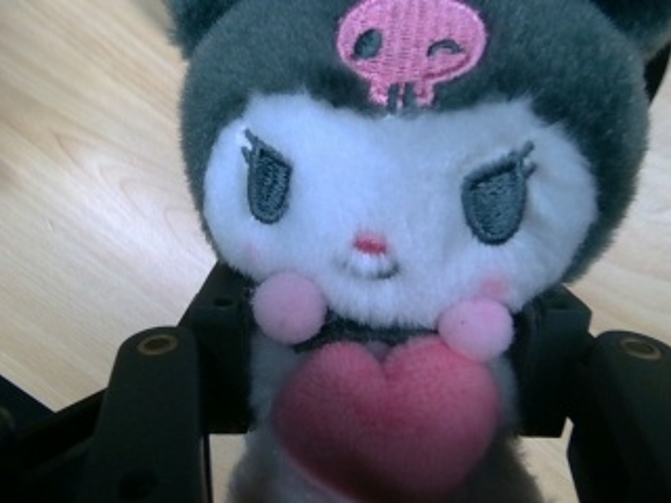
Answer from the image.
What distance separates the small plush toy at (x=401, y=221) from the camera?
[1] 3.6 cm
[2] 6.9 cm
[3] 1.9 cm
2
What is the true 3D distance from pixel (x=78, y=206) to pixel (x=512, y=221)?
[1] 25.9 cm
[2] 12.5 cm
1
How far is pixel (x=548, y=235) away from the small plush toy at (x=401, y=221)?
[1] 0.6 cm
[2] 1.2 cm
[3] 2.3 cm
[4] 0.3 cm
3
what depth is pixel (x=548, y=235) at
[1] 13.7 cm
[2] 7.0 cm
2
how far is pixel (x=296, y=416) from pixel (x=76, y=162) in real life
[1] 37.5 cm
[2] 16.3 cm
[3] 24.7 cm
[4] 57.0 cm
3
